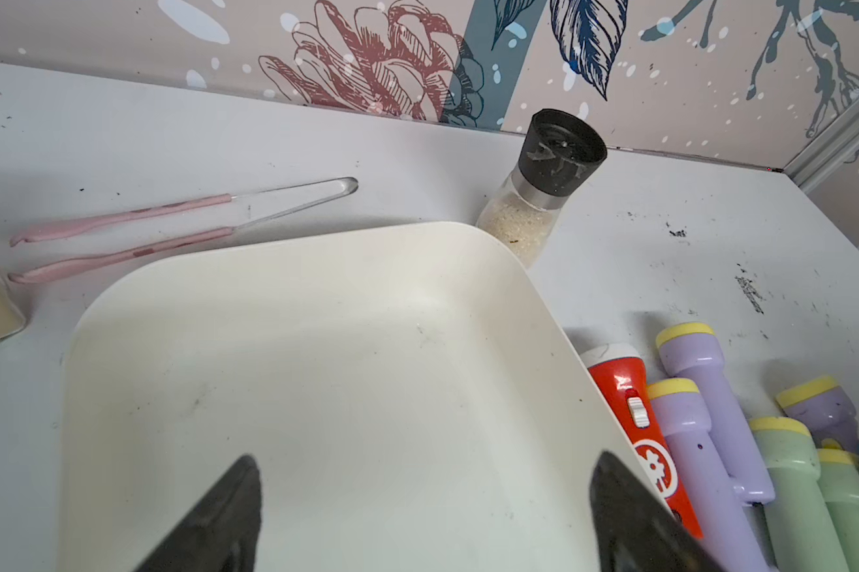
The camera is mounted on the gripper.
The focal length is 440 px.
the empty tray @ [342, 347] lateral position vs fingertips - left by 0.055 meters
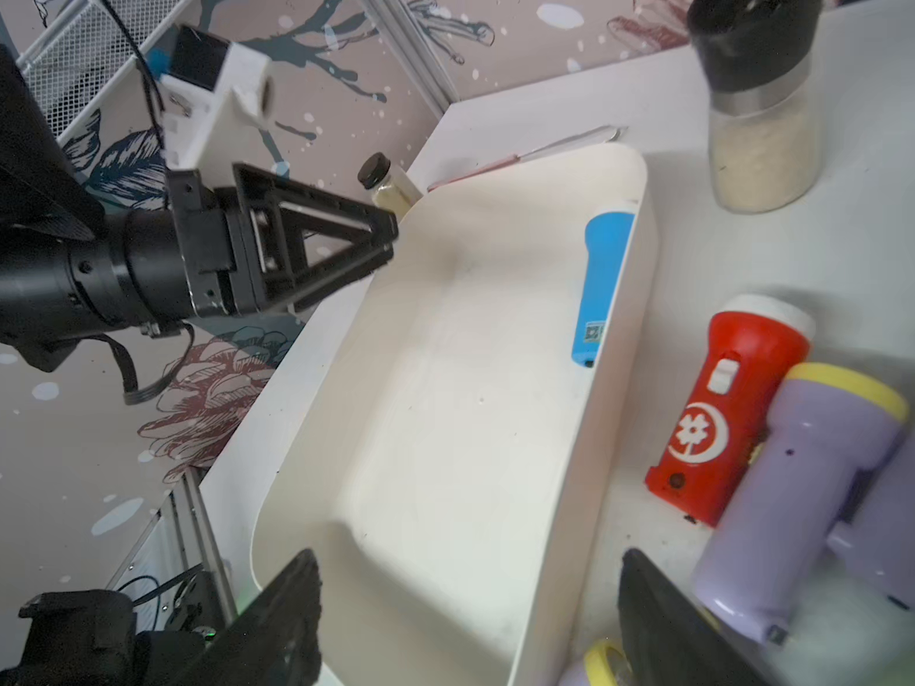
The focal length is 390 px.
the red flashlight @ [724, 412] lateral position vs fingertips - right by 0.133 meters
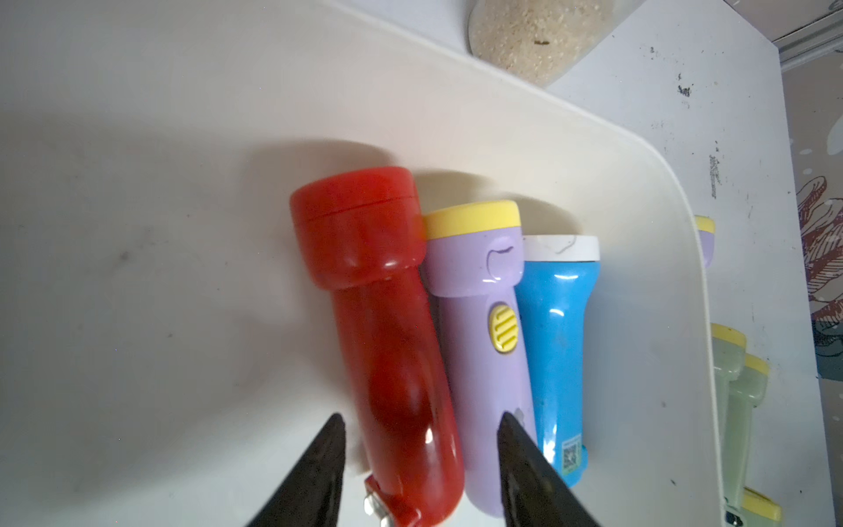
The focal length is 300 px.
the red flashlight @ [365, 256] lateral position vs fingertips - left by 0.017 meters
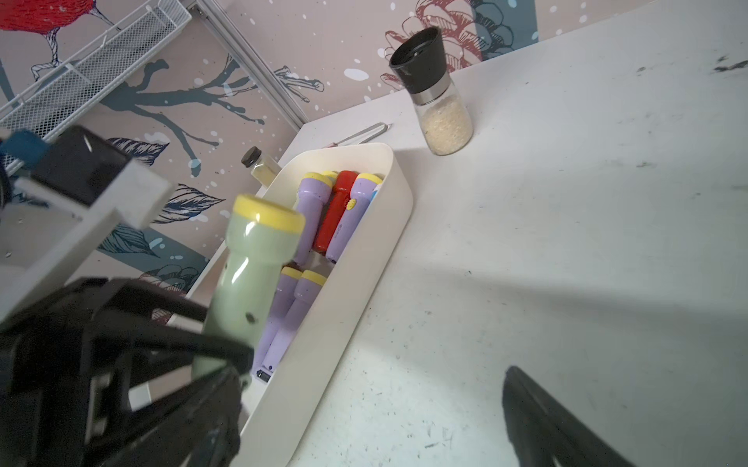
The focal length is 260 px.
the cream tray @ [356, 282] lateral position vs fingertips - left by 0.017 meters
